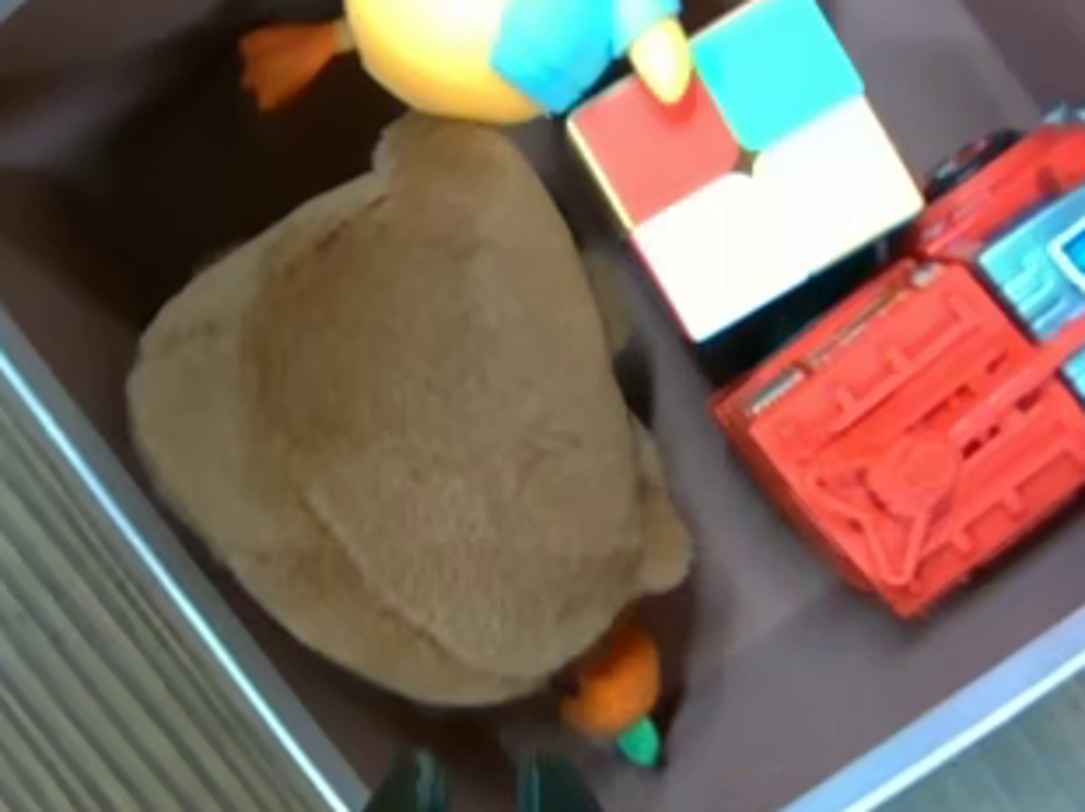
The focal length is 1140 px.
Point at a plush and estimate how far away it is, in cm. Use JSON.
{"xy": [397, 442], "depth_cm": 19.5}
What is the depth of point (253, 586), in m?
0.201
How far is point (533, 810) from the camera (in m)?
0.080
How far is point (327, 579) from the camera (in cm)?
20.0
